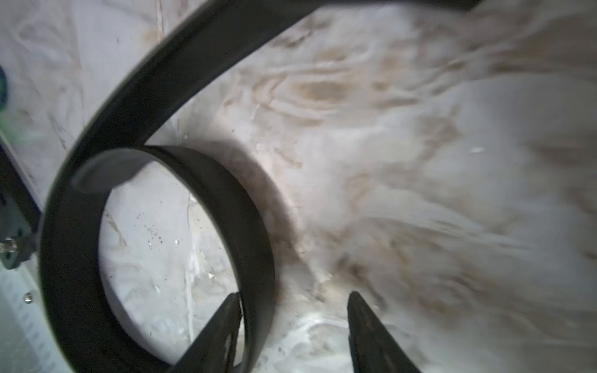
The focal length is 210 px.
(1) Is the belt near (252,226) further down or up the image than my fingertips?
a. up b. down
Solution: a.
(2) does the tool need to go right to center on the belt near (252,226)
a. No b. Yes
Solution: a.
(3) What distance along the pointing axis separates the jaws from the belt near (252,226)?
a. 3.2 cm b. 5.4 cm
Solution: a.
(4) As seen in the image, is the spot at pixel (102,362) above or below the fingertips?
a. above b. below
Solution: b.
